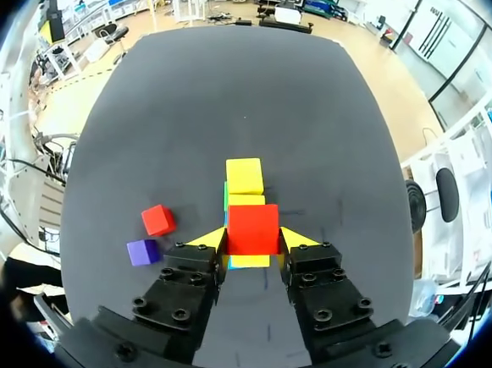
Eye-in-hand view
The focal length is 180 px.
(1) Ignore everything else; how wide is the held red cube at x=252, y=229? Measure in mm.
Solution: ~30 millimeters
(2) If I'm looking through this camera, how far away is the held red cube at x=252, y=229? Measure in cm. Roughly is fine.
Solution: ~10 centimeters
